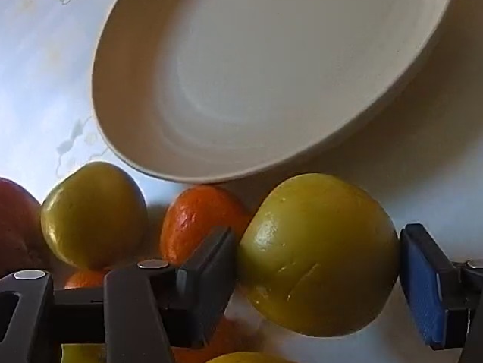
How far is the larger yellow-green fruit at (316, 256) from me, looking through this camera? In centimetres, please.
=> From the lens, the larger yellow-green fruit at (316, 256) is about 11.9 cm away.
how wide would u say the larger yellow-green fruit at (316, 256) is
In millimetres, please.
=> The physical width of the larger yellow-green fruit at (316, 256) comes out to 36 mm.
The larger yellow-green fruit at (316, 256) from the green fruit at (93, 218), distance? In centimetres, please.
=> Taking depth into account, the larger yellow-green fruit at (316, 256) and the green fruit at (93, 218) are 13.1 cm apart.
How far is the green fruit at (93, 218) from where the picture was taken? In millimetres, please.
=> Measured from the camera, the green fruit at (93, 218) is 214 mm away.
